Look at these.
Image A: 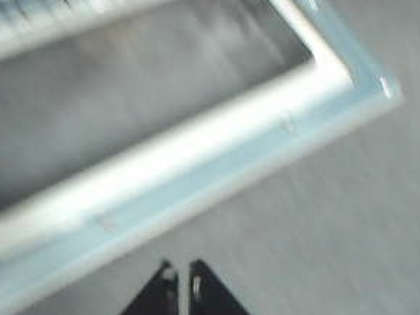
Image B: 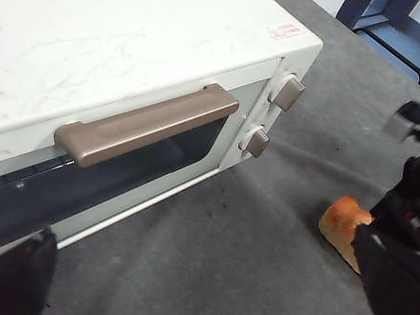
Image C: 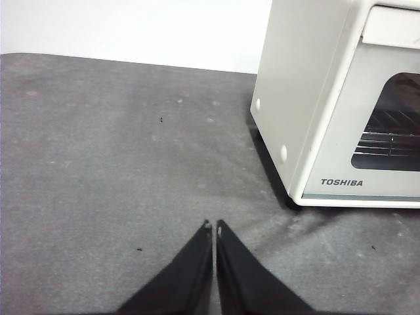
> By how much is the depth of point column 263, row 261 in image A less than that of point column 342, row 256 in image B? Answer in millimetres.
136 mm
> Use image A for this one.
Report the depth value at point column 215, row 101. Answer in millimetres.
418 mm
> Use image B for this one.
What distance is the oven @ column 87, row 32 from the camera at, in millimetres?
291 mm
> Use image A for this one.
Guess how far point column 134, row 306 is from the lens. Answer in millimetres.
101 mm
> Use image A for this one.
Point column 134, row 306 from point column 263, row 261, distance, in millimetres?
284 mm
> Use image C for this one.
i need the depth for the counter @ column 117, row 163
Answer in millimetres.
350 mm
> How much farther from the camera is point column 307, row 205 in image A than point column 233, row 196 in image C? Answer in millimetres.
79 mm
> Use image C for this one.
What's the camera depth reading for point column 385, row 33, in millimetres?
201 mm
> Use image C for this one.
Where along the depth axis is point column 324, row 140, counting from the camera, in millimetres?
245 mm
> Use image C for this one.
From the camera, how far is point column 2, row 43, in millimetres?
634 mm
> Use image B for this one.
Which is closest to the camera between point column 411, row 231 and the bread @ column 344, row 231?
point column 411, row 231
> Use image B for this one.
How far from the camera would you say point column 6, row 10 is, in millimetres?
277 mm
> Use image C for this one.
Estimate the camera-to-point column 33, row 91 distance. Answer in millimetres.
486 mm
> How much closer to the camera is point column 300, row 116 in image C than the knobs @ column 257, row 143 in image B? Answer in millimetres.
202 mm
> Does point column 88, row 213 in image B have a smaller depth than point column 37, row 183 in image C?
no
